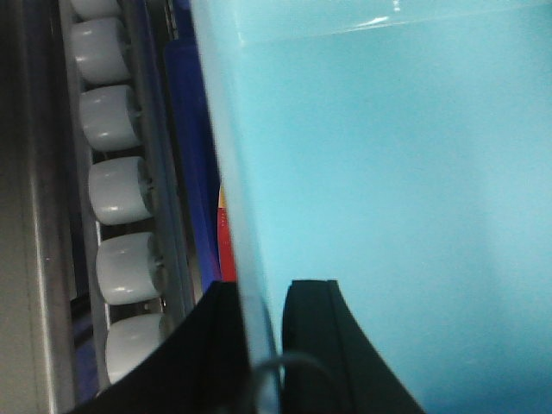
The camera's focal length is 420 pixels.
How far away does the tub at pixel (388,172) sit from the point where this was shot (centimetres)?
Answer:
20.1 centimeters
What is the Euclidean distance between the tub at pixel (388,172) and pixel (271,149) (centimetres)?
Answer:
5.6 centimeters
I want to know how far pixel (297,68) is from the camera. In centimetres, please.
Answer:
20.6 centimeters
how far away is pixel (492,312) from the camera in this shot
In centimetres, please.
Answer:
19.6 centimeters
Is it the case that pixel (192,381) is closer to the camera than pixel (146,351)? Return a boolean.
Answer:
true
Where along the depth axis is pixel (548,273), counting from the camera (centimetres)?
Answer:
19.8 centimeters
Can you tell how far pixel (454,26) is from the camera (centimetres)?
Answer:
20.9 centimeters
